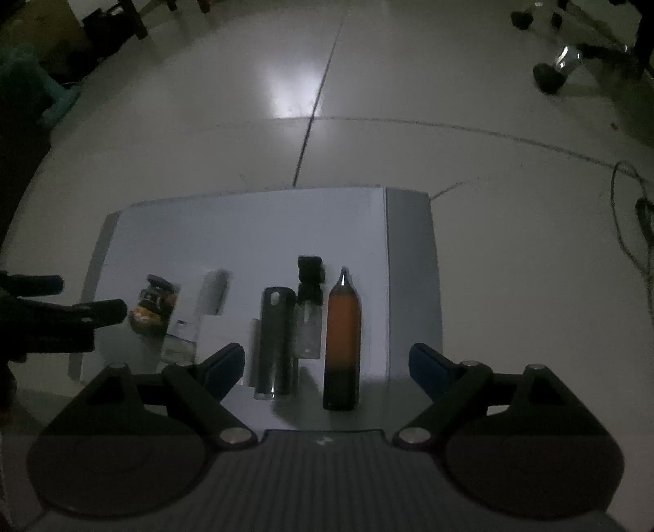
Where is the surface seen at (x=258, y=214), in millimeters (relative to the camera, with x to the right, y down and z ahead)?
(-83, -75, 332)

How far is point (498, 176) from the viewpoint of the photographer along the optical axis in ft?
1.055

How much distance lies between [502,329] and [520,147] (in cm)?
26.0

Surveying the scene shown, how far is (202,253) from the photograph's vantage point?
1.056 ft

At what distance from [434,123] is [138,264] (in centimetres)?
43.0

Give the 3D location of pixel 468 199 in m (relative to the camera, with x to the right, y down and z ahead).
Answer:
(0.154, -0.092, 0.315)

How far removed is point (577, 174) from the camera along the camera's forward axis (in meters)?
0.314

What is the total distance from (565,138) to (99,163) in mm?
824

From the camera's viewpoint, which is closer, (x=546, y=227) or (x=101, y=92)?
(x=546, y=227)

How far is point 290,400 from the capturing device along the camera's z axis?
0.258m

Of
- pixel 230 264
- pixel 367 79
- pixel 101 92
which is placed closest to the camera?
pixel 230 264

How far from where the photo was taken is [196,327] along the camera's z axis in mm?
282

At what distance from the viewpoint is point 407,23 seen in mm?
482

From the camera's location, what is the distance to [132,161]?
1.342 ft

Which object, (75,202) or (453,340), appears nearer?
(453,340)

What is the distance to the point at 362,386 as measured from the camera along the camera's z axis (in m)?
0.258

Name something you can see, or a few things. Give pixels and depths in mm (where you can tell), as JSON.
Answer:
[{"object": "cable", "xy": [643, 214]}, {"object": "figurine", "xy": [152, 306], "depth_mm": 273}, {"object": "dark cylinder", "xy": [275, 339], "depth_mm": 250}, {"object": "black cap", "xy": [310, 302], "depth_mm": 271}, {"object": "orange pointed bottle", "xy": [343, 339], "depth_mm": 247}, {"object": "white tiled floor", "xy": [367, 82], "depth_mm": 402}]

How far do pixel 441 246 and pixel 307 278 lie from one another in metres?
0.141
